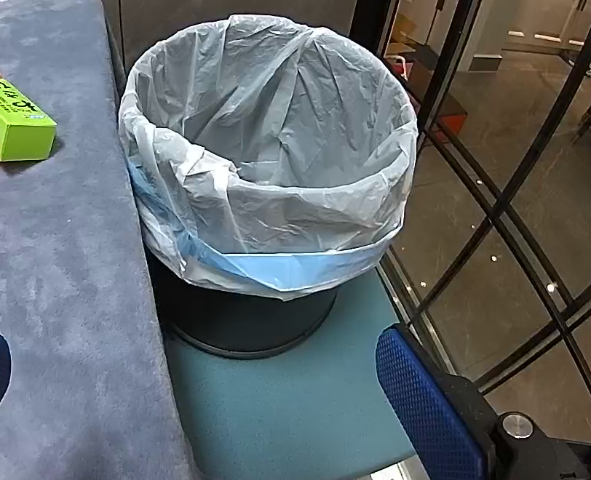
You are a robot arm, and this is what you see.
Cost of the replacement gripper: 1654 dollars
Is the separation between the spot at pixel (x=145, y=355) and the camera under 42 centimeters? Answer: yep
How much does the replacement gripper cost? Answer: The replacement gripper costs 1654 dollars.
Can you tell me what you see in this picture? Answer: I see a black bin with a pale plastic liner standing on a teal surface, between a blue-grey surface holding a bright green box and a dark metal frame, with part of a gripper at the lower right.
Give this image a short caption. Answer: A lined waste bin beside a blue-grey surface, seen from a robot's gripper.
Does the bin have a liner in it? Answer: Yes, it is lined with a plastic bag.
